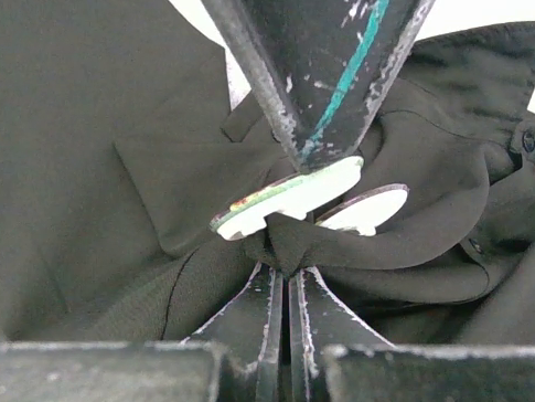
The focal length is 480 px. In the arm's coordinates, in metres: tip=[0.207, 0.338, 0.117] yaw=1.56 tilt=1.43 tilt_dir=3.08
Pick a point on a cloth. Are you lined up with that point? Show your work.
Cloth: pixel (68, 150)
Going straight down, the gripper lands at: (287, 258)
Error right in the picture ≈ -0.087 m
Error up in the picture ≈ 0.091 m
Picture right, in the arm's axes = (cos(yaw), sin(yaw)) = (cos(1.56), sin(1.56)) = (0.011, 1.000)
Picture up, in the arm's axes = (-sin(yaw), cos(yaw)) = (-1.000, 0.011)
Move = error right × picture right + error up × picture up = -0.087 × (0.011, 1.000) + 0.091 × (-1.000, 0.011) = (-0.092, -0.086) m
Target = tip + move = (0.207, 0.338) + (-0.092, -0.086) = (0.115, 0.252) m
Distance to move = √((-0.092)² + (-0.086)²) = 0.126 m
Lined up (within 0.02 m)? 0.126 ≥ 0.02, so no
